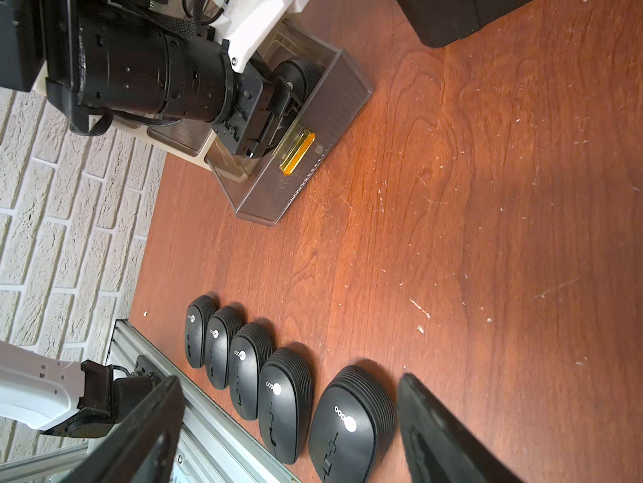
The estimated depth of the sixth mouse located at (300,71) from the camera is 0.256 metres.
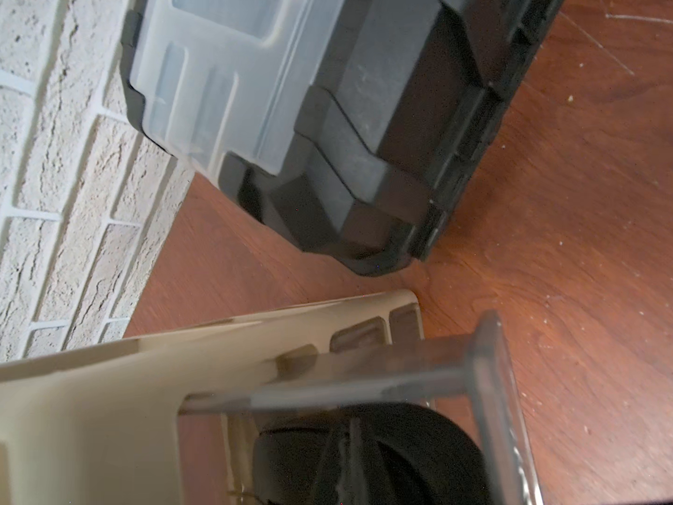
The estimated depth of pixel (548,430) from the camera is 0.230 metres.
